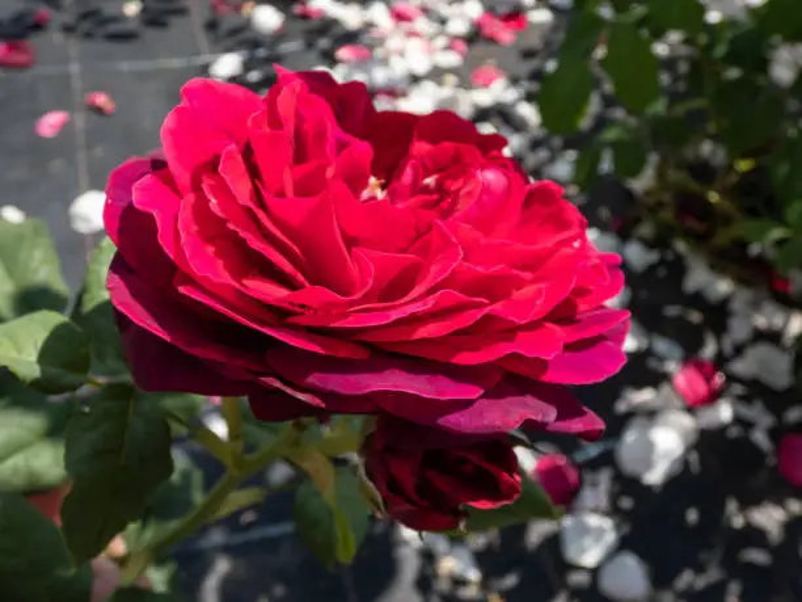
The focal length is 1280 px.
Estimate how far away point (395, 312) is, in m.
0.240
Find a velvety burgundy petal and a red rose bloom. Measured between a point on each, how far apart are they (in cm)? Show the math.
Velvety burgundy petal: at (380, 374), depth ≈ 24.3 cm
Red rose bloom: at (357, 266), depth ≈ 25.0 cm
Difference in the image plane ≈ 2.1 cm
Depth difference = 25.0 − 24.3 = 0.7 cm
Straight-line distance = √(difference in the image plane² + depth difference²) = √(2.1² + 0.7²) = 2.2 cm
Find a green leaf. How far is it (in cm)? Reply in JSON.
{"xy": [113, 466], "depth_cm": 30.1}
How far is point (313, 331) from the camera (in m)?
0.251
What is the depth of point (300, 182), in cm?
25.5
